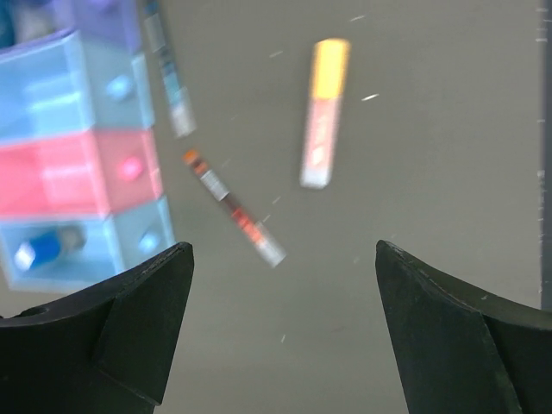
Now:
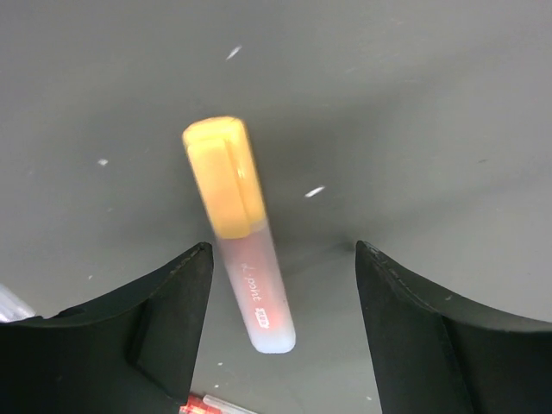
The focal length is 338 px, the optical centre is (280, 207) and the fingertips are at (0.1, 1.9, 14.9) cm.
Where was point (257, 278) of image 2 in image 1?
[324, 124]
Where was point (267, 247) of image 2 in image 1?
[337, 109]
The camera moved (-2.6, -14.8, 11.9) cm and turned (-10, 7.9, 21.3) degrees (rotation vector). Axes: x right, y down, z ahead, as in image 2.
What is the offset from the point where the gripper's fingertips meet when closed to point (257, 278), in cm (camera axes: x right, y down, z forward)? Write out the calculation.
Match in image 1: (324, 124)
Lens distortion: small
Without the rotation = (324, 124) rotated by (10, -7.9, -21.3) degrees = (233, 57)
Shift in y = 57 - 278 = -221 px
Pixels from centre = 57 - 207 = -150 px
Depth = (focal length × move down - pixels from centre × move ahead) / shift = (338 × (-14.8) - (-150) × 11.9) / (-221) = (-5002.4 - (-1785)) / (-221) = -3217.4 / (-221) = 14.6 cm
Right of the camera = (x - centre x) × depth / focal length = (257 - 280) × 14.6 / 338 = -1.0 cm
Down from the camera = (y - centre y) × depth / focal length = (278 - 207) × 14.6 / 338 = 3.1 cm
From the fingertips = (right, down, depth) - fingertips = (-1.0, 3.1, 14.6) - (0.1, 1.9, 14.9) = (-1.1, 1.2, -0.3) cm
Would closing now pinch that exact spot? yes
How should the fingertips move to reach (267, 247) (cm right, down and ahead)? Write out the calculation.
Match in image 1: (337, 109)
Lens distortion: small
Without the rotation = (337, 109) rotated by (10, -7.9, -21.3) degrees = (240, 36)
Shift in y = 36 - 247 = -211 px
Pixels from centre = 36 - 207 = -171 px
Depth = (focal length × move down - pixels from centre × move ahead) / shift = (338 × (-14.8) - (-171) × 11.9) / (-211) = (-5002.4 - (-2034.9)) / (-211) = -2967.5 / (-211) = 14.1 cm
Right of the camera = (x - centre x) × depth / focal length = (267 - 280) × 14.1 / 338 = -0.5 cm
Down from the camera = (y - centre y) × depth / focal length = (247 - 207) × 14.1 / 338 = 1.7 cm
From the fingertips = (right, down, depth) - fingertips = (-0.5, 1.7, 14.1) - (0.1, 1.9, 14.9) = (-0.6, -0.2, -0.8) cm
Would closing now pinch that exact spot? yes
